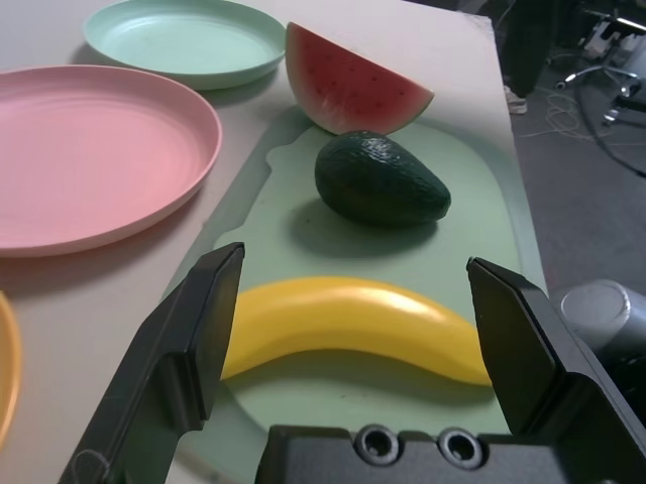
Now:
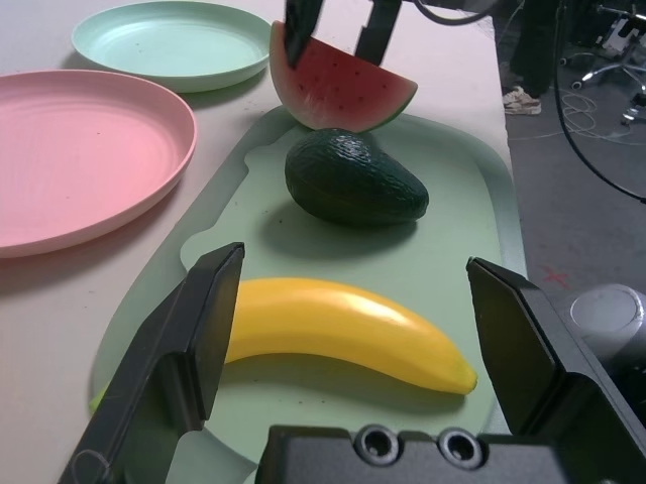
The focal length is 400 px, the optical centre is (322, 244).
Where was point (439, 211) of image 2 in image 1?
[459, 211]
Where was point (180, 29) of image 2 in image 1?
[189, 25]
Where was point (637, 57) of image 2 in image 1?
[617, 60]
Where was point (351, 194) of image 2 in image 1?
[382, 195]
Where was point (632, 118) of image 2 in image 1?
[613, 119]
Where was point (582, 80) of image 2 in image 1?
[566, 80]
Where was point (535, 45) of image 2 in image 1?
[522, 46]
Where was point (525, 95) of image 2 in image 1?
[512, 94]
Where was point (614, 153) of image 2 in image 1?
[596, 153]
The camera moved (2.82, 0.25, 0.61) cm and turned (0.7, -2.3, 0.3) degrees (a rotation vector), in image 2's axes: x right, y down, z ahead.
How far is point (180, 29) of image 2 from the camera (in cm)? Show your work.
Match in image 1: (189, 25)
Lens distortion: small
Without the rotation = (189, 25) rotated by (-0.7, 2.3, -0.3) degrees = (206, 35)
Disparity in x = 206 - 180 = 26 px
Pixels from centre = 206 - 322 = -116 px
Depth = (focal length * move right - pixels from centre * move ahead) / disparity = (400 * 2.82 - (-116) * 0.61) / 26 = (1128 - (-70.76)) / 26 = 1198.76 / 26 = 46.1 cm
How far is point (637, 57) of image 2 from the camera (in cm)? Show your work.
Match in image 1: (617, 60)
Lens distortion: small
Without the rotation = (617, 60) rotated by (-0.7, 2.3, -0.3) degrees = (640, 59)
Disparity in x = 640 - 637 = 3 px, too small to triangulate
Depth by eye ≈ 255.4 cm
